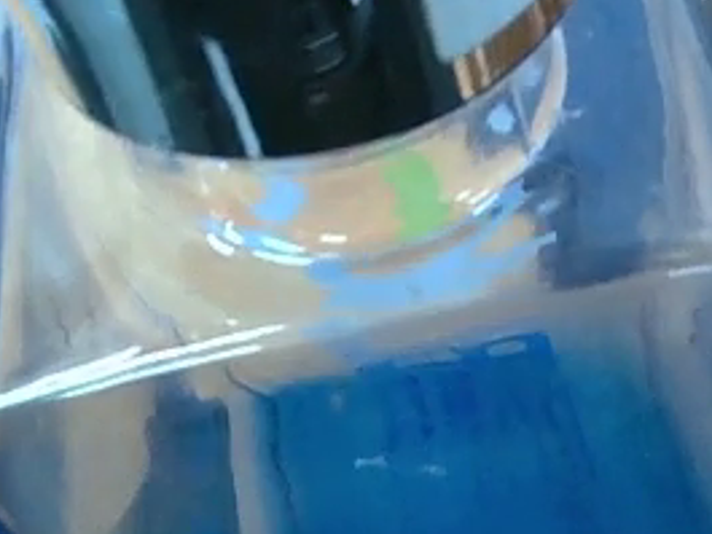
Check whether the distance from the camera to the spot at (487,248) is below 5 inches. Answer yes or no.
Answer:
Yes
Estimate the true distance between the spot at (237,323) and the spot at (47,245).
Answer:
0.6 inches
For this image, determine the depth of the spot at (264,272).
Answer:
2.9 inches
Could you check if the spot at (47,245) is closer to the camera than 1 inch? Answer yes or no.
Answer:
No
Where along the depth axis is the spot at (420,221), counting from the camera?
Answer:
2.8 inches
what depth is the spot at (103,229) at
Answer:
3.1 inches
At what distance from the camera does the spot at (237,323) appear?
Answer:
2.9 inches
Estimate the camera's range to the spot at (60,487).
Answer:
3.0 inches
